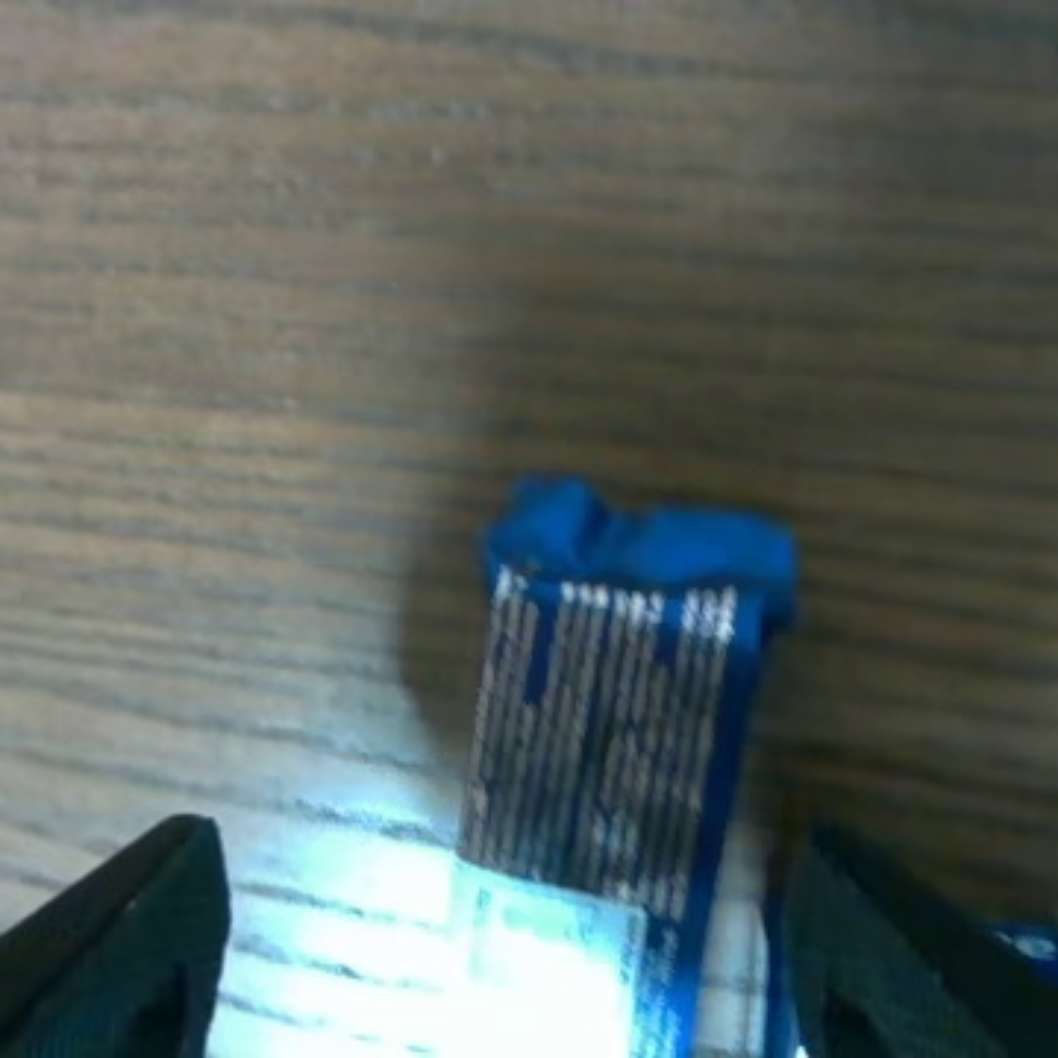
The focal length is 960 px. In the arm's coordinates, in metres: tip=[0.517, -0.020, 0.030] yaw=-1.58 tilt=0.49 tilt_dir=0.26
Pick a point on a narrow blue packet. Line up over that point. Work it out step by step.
Narrow blue packet: at (624, 733)
Where the gripper would land: (512, 816)
Error right in the picture ~ 0.013 m
Error up in the picture ~ 0.010 m
Picture right, in the arm's axes = (cos(yaw), sin(yaw)) = (cos(-1.58), sin(-1.58)) = (-0.009, -1.000)
Picture up, in the arm's axes = (-sin(yaw), cos(yaw)) = (1.000, -0.009)
Move = error right * picture right + error up * picture up = 0.013 * (-0.009, -1.000) + 0.010 * (1.000, -0.009) = (0.010, -0.013) m
Goal = tip + move = (0.517, -0.020) + (0.010, -0.013) = (0.527, -0.033) m
Distance to move = sqrt(0.010**2 + (-0.013)**2) = 0.016 m
Already lined up (within 0.02 m)? 0.016 < 0.02, so yes
